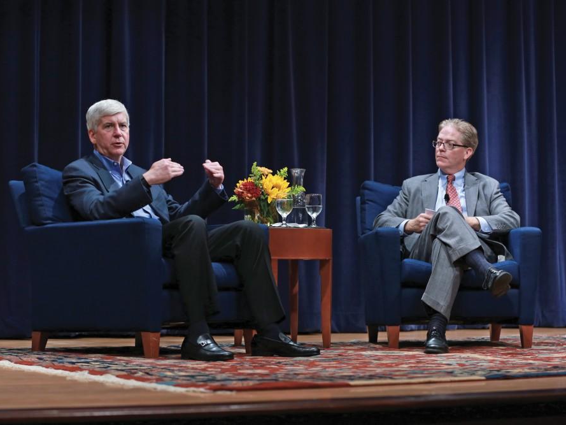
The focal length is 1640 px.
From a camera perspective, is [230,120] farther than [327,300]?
Yes

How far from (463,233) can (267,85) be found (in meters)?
3.57

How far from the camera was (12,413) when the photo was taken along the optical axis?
3084 millimetres

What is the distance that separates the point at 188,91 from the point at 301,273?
1.33 m

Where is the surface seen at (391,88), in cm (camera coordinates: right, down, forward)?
(71, -81, 1078)

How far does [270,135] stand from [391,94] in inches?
39.0

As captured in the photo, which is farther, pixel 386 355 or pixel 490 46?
pixel 490 46

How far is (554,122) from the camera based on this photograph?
11353mm

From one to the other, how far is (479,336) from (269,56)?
225cm

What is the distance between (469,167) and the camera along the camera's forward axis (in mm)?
11069

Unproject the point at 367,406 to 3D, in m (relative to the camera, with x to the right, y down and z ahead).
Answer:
(0.17, 0.40, 3.35)

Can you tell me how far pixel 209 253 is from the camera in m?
6.47

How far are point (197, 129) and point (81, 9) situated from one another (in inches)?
39.3

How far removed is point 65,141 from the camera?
9.35 m

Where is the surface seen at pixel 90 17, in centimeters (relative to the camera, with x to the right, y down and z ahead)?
(-111, -112, 947)

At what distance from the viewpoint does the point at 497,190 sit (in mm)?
7954

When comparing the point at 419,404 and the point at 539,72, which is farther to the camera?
the point at 539,72

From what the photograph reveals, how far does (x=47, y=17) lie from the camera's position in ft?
30.7

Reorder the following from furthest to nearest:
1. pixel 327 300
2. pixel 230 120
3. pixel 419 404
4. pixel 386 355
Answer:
pixel 230 120, pixel 327 300, pixel 386 355, pixel 419 404

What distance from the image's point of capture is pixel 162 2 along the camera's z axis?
380 inches

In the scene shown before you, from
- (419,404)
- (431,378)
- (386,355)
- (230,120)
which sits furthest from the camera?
(230,120)

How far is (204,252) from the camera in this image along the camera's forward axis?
611 centimetres

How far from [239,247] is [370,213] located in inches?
73.0
